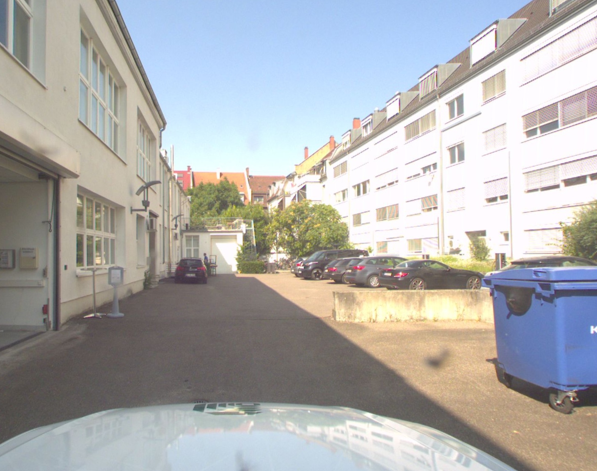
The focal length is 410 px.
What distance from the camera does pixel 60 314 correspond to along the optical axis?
25.9 feet

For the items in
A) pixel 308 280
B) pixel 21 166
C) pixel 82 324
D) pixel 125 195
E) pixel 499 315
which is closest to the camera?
pixel 499 315

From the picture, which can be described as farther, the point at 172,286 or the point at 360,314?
the point at 172,286

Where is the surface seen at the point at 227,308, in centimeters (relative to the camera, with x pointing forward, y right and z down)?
(1103, -197, 198)

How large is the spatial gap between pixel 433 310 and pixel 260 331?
398 centimetres

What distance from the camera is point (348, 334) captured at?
784cm

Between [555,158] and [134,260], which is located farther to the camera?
[555,158]

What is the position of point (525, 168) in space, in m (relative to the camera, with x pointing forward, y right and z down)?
(24.75, 11.82, -3.48)

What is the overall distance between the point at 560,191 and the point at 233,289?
1679cm

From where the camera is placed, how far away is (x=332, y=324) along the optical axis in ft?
28.5

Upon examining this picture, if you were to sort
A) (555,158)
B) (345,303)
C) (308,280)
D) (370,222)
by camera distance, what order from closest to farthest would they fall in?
(345,303) < (555,158) < (308,280) < (370,222)

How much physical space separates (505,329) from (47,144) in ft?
23.6

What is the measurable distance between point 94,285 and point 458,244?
24535 mm

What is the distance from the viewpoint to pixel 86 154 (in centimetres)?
957

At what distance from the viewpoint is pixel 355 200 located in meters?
45.2

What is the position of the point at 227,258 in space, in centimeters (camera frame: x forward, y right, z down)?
(3803, -677, 218)

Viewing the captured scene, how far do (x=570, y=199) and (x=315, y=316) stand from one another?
59.6 ft

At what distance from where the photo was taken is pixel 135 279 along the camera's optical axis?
14900 mm

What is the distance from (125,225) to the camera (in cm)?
1356

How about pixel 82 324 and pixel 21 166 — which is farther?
pixel 82 324

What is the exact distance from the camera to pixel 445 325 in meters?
9.16

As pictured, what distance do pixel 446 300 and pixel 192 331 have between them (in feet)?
18.3

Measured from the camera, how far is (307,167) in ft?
214
